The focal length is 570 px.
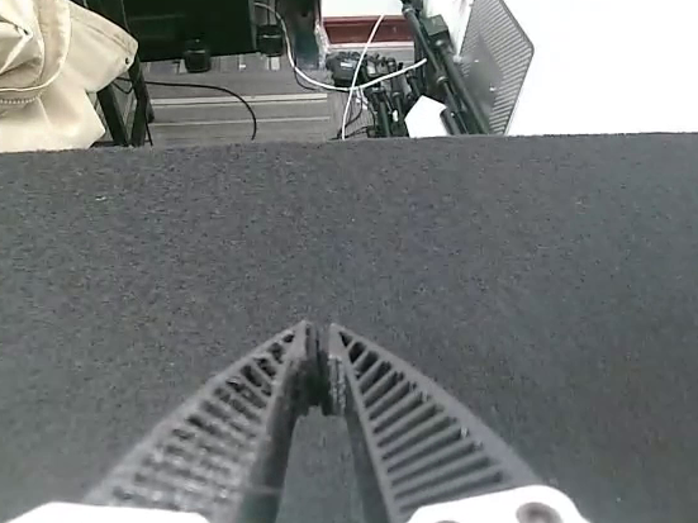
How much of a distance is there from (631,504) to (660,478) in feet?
0.04

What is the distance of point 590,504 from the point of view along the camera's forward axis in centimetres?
15.0

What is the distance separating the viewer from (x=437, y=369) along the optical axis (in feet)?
0.55

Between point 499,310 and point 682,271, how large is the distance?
66 mm

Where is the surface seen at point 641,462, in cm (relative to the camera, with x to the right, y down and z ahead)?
(7.9, 5.4, 15.6)

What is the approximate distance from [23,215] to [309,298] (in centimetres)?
10.3

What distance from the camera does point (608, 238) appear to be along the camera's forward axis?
197mm

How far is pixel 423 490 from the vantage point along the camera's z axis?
84 millimetres

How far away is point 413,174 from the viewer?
0.21 m

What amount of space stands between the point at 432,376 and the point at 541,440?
34 mm

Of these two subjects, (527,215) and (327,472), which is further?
(527,215)

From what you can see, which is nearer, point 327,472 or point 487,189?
point 327,472

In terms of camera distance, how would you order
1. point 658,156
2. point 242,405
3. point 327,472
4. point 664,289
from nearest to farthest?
point 242,405, point 327,472, point 664,289, point 658,156

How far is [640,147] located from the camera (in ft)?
0.73

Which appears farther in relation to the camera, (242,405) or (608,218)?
(608,218)

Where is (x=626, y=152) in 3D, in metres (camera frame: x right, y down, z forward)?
(0.107, -0.042, 0.220)

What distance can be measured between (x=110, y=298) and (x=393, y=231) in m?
0.09

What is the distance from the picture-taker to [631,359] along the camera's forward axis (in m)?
0.17

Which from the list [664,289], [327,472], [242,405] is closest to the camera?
[242,405]

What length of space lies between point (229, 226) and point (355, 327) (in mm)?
57

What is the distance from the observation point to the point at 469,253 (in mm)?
192

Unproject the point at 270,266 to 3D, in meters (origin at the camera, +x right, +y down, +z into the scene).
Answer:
(-0.025, 0.002, 0.187)

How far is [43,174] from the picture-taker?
0.21 m
